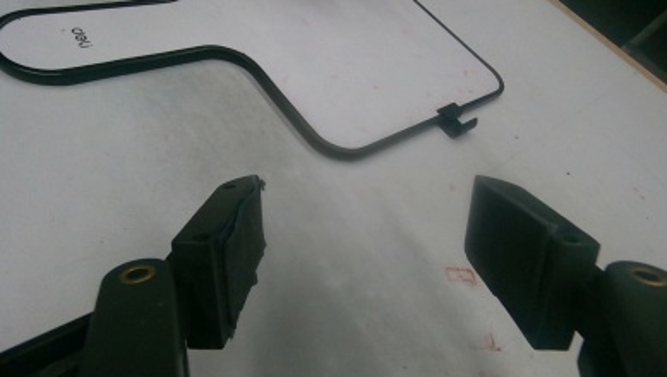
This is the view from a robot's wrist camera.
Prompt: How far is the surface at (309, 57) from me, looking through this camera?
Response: 19.6 centimetres.

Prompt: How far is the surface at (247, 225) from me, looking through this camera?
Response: 8.6 centimetres.

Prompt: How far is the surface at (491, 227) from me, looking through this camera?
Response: 9.2 centimetres.

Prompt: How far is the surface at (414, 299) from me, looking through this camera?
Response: 13.8 centimetres.

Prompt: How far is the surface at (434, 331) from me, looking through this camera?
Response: 13.4 centimetres.

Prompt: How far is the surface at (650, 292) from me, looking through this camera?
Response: 6.1 centimetres.

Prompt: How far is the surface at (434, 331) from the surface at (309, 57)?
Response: 14.4 centimetres.

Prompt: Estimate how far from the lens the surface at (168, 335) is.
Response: 5.2 centimetres.

